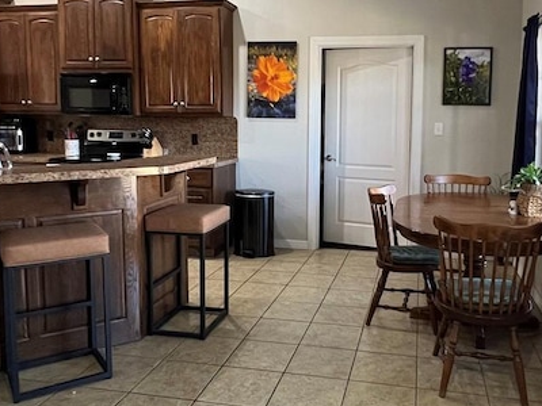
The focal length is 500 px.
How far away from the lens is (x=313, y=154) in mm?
4867

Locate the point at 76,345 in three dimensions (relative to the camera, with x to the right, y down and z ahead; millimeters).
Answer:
(-1087, 799, 3047)

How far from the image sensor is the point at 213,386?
2.61 meters

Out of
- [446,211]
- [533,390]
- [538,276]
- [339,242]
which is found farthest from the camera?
[339,242]

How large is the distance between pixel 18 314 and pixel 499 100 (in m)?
3.93

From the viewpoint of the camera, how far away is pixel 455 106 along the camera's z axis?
14.4 feet

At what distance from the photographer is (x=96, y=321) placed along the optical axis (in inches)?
119

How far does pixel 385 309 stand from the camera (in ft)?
11.2

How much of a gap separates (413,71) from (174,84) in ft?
7.45

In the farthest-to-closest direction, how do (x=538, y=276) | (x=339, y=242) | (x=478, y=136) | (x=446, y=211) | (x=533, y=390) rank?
(x=339, y=242) → (x=478, y=136) → (x=538, y=276) → (x=446, y=211) → (x=533, y=390)

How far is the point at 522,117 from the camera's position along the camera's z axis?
3427 mm

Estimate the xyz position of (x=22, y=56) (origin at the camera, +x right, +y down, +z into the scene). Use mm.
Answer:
(-2498, -1502, 5259)

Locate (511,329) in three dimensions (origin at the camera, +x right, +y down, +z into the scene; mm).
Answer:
(1165, 613, 2359)

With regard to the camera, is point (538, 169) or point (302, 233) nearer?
point (538, 169)

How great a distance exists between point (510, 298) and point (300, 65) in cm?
318

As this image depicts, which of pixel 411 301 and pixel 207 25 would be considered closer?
pixel 411 301

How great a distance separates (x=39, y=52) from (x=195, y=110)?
1763 mm

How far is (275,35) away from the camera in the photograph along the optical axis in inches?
188

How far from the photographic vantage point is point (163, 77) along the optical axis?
4.83 meters

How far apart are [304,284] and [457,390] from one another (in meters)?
1.74

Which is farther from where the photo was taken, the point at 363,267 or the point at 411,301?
the point at 363,267

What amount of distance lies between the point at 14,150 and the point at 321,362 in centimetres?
417

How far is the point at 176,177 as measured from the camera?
347 centimetres
